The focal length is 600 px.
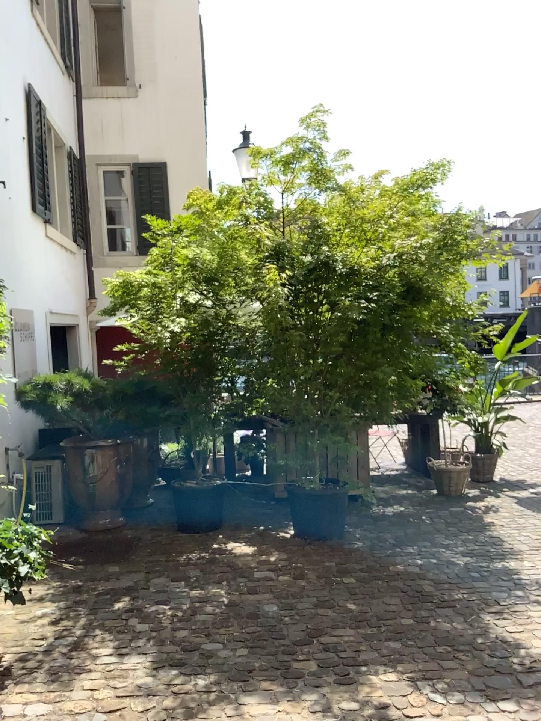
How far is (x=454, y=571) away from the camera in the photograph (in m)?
3.92

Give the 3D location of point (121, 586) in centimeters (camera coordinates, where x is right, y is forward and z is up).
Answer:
(-96, 382, -145)

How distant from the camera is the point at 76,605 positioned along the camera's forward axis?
11.5 feet

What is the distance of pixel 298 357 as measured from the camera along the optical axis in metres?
4.60

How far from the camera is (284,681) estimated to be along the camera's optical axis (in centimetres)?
262

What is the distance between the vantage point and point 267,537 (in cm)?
478

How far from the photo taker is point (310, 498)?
4.78 m

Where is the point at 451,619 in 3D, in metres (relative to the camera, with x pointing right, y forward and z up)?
(0.96, 3.22, -1.40)

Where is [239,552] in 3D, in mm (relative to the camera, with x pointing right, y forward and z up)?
(-236, 4414, -1422)

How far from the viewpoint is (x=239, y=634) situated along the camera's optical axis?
3.08 meters

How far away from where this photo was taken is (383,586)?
146 inches

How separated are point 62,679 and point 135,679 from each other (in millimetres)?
334

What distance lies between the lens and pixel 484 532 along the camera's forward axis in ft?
15.6

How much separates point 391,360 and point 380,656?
2.35 m

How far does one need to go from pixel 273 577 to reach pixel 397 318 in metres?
2.13
